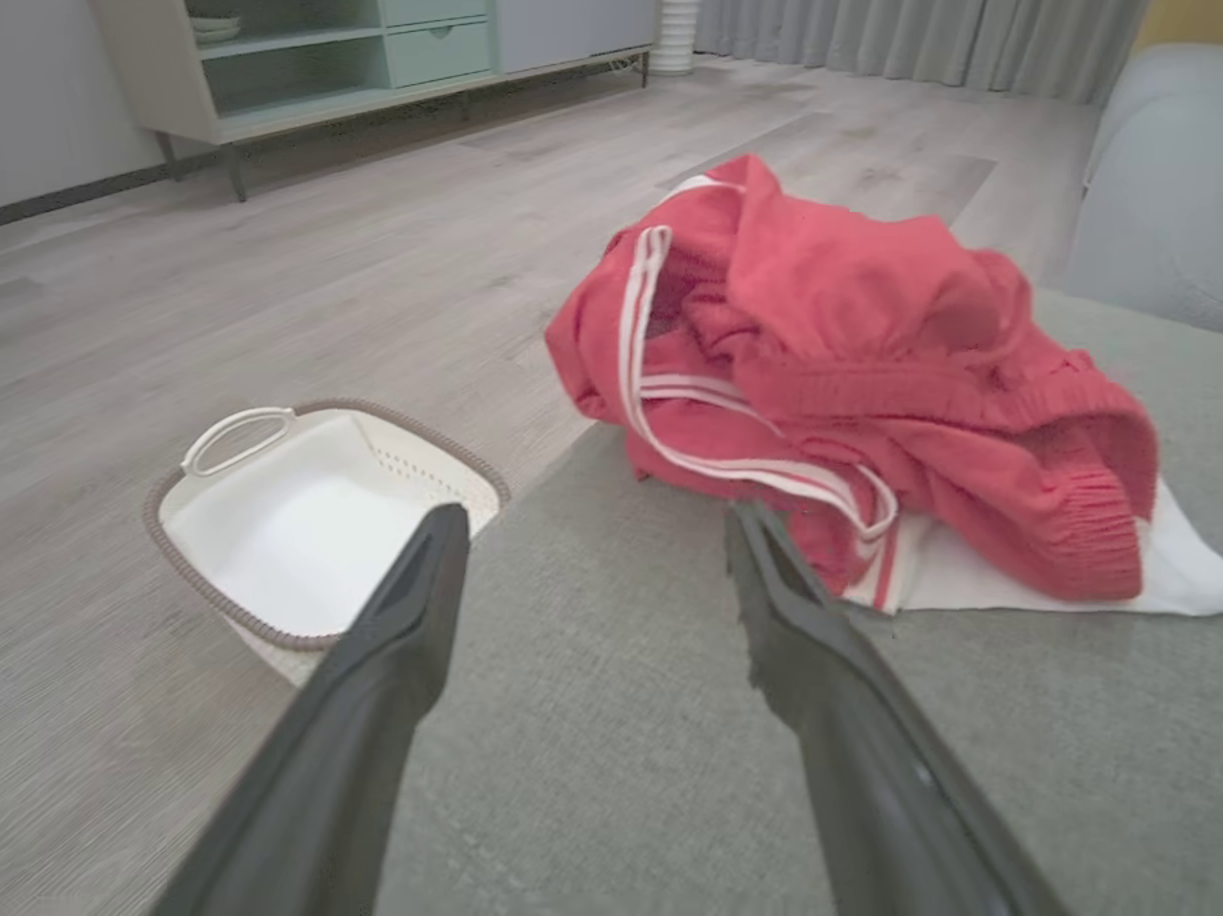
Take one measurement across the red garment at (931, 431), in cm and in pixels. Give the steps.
True size ≈ 20.6 cm
Endpoints: (613, 241), (1137, 554)
Size in pixels = √((1137 − 613)² + (554 − 241)²) = 610 px
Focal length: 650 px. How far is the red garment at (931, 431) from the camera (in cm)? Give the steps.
Distance = focal length × true size ÷ size in pixels = 650 × 20.6 ÷ 610 = 22.0 cm
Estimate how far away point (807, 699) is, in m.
0.076
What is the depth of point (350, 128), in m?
2.188
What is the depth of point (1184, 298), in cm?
51.8
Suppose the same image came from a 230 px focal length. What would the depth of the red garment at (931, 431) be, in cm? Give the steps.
Distance = focal length × true size ÷ size in pixels = 230 × 20.6 ÷ 610 = 7.8 cm
